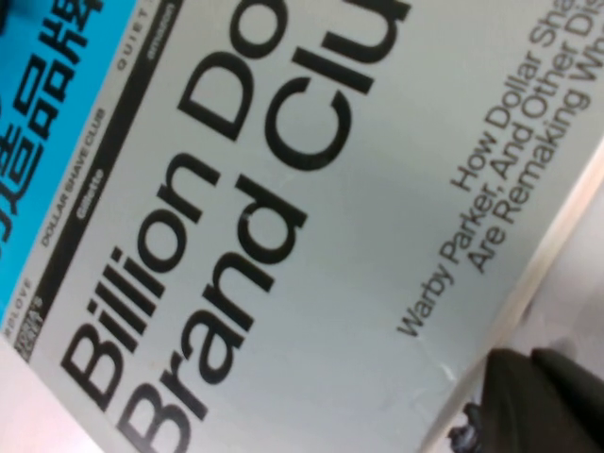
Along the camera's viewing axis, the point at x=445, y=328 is 120 mm out.
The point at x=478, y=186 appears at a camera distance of 118 mm.
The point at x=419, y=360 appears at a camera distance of 122 mm.
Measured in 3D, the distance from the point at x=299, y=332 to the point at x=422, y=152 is 51 mm.
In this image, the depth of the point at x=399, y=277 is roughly 125 mm.
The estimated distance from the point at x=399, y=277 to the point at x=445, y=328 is 14 mm.
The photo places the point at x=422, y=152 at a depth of 124 mm.
